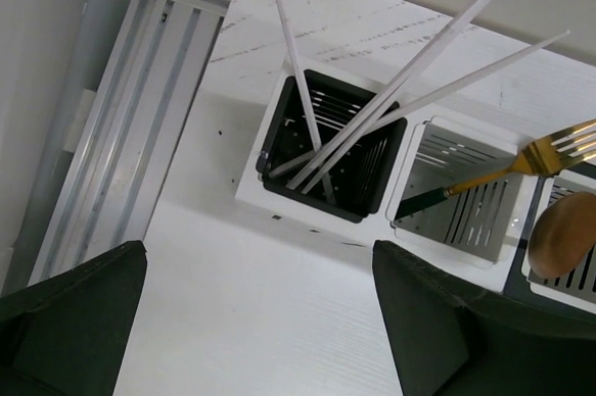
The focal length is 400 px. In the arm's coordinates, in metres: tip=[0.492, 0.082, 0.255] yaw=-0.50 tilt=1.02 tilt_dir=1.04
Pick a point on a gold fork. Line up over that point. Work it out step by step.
Gold fork: pixel (565, 148)
Going straight down, the gripper lands at: (253, 255)
Error right in the picture ≈ 0.198 m
Error up in the picture ≈ 0.064 m
Picture right, in the arm's axes = (cos(yaw), sin(yaw)) = (cos(-0.50), sin(-0.50)) = (0.878, -0.479)
Picture up, in the arm's axes = (-sin(yaw), cos(yaw)) = (0.479, 0.878)
Move = error right * picture right + error up * picture up = 0.198 * (0.878, -0.479) + 0.064 * (0.479, 0.878) = (0.204, -0.039) m
Goal = tip + move = (0.492, 0.082) + (0.204, -0.039) = (0.696, 0.043) m
Distance to move = sqrt(0.204^2 + (-0.039)^2) = 0.208 m
Lined up already (within 0.02 m)? 0.208 >= 0.02, so no
